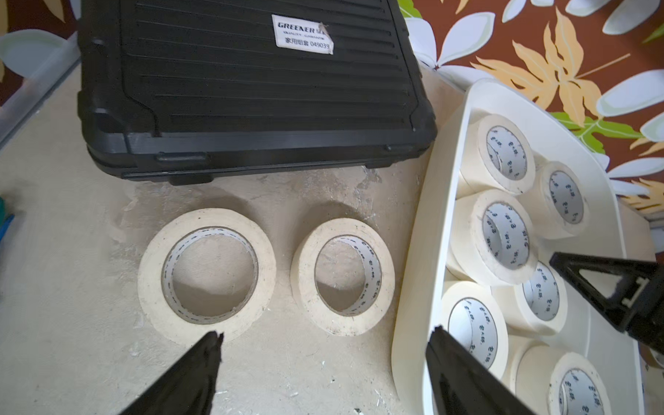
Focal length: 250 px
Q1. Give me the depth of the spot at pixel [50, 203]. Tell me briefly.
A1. 9 in or so.

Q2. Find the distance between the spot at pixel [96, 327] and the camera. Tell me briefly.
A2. Depth: 8 in.

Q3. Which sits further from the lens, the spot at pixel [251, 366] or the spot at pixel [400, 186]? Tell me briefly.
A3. The spot at pixel [400, 186] sits farther back.

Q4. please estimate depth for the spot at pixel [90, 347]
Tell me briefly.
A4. Looks like 8 in.

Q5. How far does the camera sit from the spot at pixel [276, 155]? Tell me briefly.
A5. About 10 in from the camera.

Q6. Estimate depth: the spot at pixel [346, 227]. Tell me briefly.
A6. It's about 11 in away.

